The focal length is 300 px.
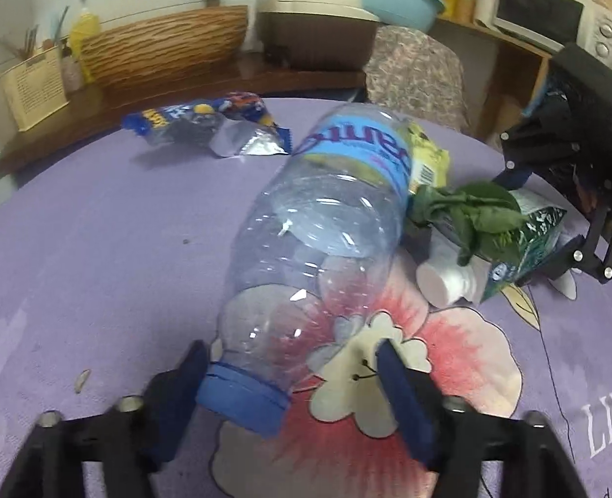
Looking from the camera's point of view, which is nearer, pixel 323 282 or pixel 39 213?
pixel 323 282

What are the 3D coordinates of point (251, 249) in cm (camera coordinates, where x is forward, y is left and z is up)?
(10.2, 1.9, 0.0)

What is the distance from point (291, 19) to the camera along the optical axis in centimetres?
43.6

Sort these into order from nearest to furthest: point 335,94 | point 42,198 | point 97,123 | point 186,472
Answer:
point 186,472 → point 42,198 → point 97,123 → point 335,94

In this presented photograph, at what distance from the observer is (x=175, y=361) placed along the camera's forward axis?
122 mm

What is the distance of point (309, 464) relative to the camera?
0.097 meters

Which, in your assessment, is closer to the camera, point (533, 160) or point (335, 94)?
point (533, 160)

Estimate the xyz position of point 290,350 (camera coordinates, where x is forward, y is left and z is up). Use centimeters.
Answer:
(9.0, 0.5, -3.1)

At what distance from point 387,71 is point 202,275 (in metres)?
0.647

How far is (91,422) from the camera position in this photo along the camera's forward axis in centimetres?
5.7

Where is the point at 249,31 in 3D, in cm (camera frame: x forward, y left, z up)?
(60.5, 13.2, 54.9)

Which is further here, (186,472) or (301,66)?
(301,66)

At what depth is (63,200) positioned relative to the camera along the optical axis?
20.0cm

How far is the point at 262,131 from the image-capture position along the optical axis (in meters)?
0.234

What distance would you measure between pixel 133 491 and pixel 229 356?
52 millimetres

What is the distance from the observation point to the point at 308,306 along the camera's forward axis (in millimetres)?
93

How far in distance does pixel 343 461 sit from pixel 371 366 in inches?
1.83

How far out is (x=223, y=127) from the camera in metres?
0.215

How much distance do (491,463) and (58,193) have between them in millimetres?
371

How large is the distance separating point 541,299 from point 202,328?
0.721 ft

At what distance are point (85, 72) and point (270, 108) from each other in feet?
2.006

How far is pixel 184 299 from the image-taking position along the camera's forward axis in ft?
0.478

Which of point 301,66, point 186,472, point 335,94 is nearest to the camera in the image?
point 186,472
